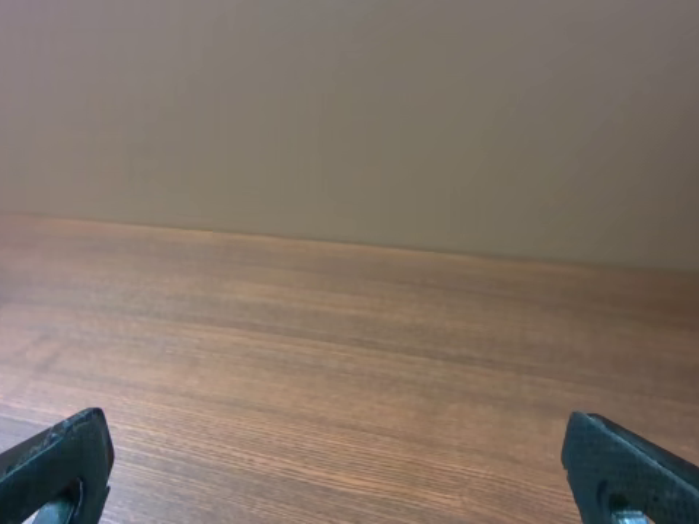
Q: Looking from the camera, how much further away is pixel column 511, row 312 than pixel column 542, row 472?
A: Pixel column 511, row 312 is more remote from the camera than pixel column 542, row 472 by 17.8 cm.
Q: Pixel column 420, row 478 vs pixel column 328, row 302, which is nearer the lens?
A: The nearer to the camera, of pixel column 420, row 478 and pixel column 328, row 302, is pixel column 420, row 478.
Q: Depth of pixel column 657, row 473 from the viewer?
A: From the viewpoint of this photo, pixel column 657, row 473 is 7.0 cm away.
Q: How far from the camera would you say pixel column 18, row 355 is?
A: Pixel column 18, row 355 appears at a camera distance of 42.6 cm.
Q: Work out how far pixel column 648, row 213 is from the camera's viewpoint.
A: From the lens, pixel column 648, row 213 is about 54.8 cm away.
